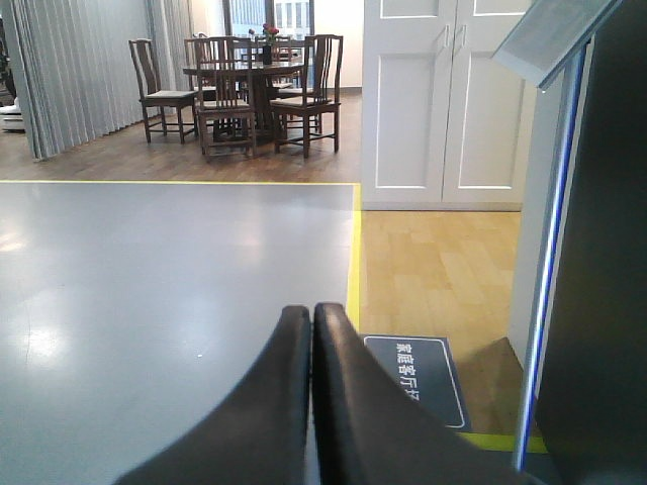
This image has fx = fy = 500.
Work out how far the point at (130, 369) is from the camera's viewpoint. Report lengths in m.
Answer:
Approximately 1.66 m
Work out how far the point at (145, 444) is from the camera's viewpoint. Report lengths in m.
Answer:
Approximately 1.36 m
Work out how far the point at (500, 286) is from the camera's viewpoint. Report lengths in m.
Answer:
Approximately 2.08 m
